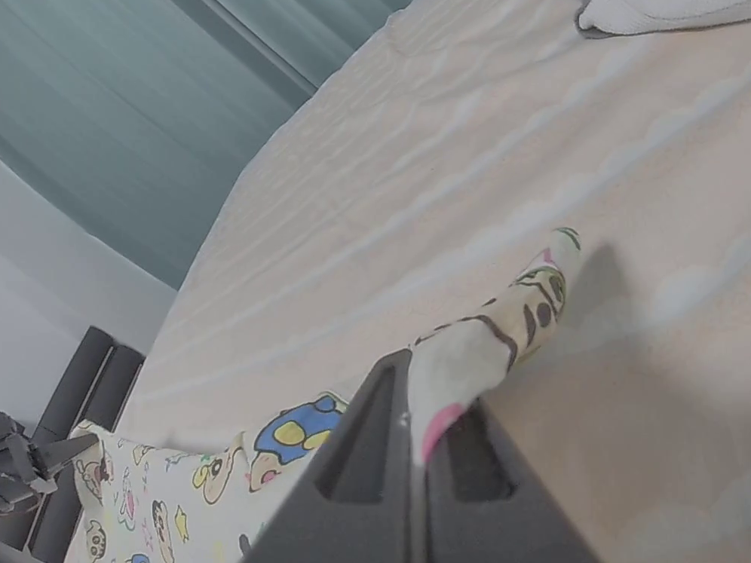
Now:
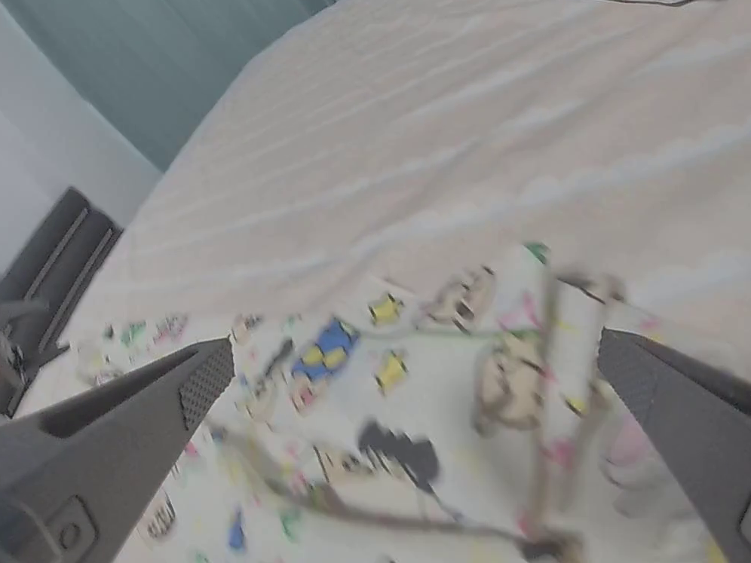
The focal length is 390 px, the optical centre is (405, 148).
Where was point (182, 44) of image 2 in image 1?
[175, 165]
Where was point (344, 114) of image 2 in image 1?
[317, 271]
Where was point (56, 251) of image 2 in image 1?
[87, 397]
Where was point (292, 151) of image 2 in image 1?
[263, 327]
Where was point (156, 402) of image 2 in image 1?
on the gripper
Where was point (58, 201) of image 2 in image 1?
[81, 342]
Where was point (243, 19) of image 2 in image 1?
[230, 129]
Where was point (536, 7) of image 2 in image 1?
[553, 65]
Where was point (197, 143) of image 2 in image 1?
[190, 286]
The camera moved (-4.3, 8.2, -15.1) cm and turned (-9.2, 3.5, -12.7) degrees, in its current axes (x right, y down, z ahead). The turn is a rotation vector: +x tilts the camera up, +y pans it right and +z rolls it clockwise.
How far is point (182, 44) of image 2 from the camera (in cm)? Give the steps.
Same point in image 1: (175, 165)
Lens distortion: too large to triangulate
Estimated depth ≈ 171.6 cm
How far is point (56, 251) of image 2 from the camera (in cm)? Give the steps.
Same point in image 1: (87, 397)
Lens distortion: too large to triangulate
Estimated depth ≈ 156.6 cm
